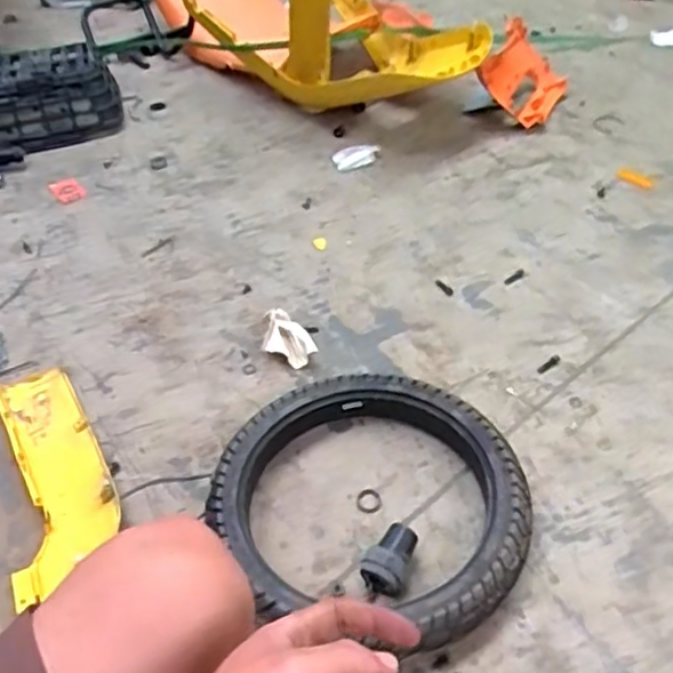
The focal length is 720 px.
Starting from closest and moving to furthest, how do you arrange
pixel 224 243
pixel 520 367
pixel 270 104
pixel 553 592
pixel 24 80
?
1. pixel 553 592
2. pixel 520 367
3. pixel 224 243
4. pixel 24 80
5. pixel 270 104

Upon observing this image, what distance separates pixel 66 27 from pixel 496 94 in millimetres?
1020

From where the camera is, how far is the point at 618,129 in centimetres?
144.6

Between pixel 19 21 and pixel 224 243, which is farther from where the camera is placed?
pixel 19 21

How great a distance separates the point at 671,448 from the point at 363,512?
40.2 cm

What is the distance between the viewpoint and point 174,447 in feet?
3.164

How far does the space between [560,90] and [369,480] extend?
1.025 metres

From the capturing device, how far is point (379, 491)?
2.983 ft

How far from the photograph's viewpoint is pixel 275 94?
4.999ft

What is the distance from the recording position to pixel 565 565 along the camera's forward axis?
2.728ft

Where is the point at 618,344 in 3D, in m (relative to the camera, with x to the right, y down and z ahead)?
(0.408, 0.012, 1.061)

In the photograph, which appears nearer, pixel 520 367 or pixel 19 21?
pixel 520 367

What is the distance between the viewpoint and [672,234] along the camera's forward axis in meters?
1.228

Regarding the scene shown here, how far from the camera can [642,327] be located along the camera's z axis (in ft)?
3.551

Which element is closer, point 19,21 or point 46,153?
point 46,153

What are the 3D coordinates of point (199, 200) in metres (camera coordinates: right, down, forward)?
(-0.245, -0.243, 1.287)

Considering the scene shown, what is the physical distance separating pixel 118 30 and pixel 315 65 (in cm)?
50.5

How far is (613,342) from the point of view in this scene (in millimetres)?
1065

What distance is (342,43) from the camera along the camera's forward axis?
61.54 inches

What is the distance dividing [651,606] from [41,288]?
37.82 inches

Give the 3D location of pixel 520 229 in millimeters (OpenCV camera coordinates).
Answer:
(314, -183, 1246)

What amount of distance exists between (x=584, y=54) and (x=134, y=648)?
164.5 centimetres

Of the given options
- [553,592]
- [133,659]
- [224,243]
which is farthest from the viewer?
[224,243]
